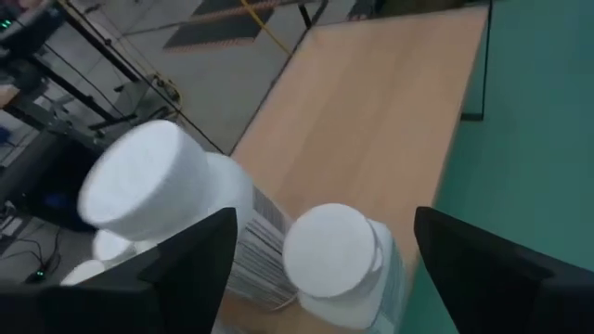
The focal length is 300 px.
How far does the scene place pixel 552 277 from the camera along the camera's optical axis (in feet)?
0.19

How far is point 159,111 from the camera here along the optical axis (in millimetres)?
2577

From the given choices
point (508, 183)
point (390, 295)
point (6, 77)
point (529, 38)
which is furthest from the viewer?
point (6, 77)

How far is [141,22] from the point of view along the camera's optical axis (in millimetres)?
4079

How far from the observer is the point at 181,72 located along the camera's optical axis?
2845 mm

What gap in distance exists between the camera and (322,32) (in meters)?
0.37

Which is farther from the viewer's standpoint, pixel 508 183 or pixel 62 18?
pixel 62 18

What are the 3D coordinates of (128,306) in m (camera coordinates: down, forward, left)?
(0.023, 0.051, 0.029)

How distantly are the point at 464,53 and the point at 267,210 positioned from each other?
0.761 ft

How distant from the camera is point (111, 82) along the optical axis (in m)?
3.14

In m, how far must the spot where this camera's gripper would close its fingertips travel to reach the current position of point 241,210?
0.04

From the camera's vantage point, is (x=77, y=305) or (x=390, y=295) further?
(x=390, y=295)

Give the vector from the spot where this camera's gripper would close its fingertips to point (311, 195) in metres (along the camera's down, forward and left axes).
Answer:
(0.001, 0.129, 0.001)

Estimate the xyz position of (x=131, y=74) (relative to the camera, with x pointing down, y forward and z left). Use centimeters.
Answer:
(-90.5, 283.2, 159.9)

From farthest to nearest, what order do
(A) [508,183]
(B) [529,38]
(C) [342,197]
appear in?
(B) [529,38]
(A) [508,183]
(C) [342,197]

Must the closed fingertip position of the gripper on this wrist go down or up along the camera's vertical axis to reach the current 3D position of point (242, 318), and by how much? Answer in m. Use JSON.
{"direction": "down", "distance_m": 0.083}

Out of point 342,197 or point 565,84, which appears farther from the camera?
point 565,84

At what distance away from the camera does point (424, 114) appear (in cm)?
23.8

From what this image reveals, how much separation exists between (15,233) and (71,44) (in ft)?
6.39

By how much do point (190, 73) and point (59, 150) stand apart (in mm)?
1282

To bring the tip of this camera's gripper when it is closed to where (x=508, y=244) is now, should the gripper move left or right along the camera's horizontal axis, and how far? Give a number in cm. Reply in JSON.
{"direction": "right", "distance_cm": 4.1}

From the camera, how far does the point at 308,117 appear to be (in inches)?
11.47

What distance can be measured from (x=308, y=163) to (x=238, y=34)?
113.34 inches

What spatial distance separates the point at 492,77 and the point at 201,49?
301.6 centimetres

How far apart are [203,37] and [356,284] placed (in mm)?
3444

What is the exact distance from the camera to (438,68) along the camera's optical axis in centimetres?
26.0

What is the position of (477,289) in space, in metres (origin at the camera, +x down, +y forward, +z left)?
(0.030, 0.075, -0.045)
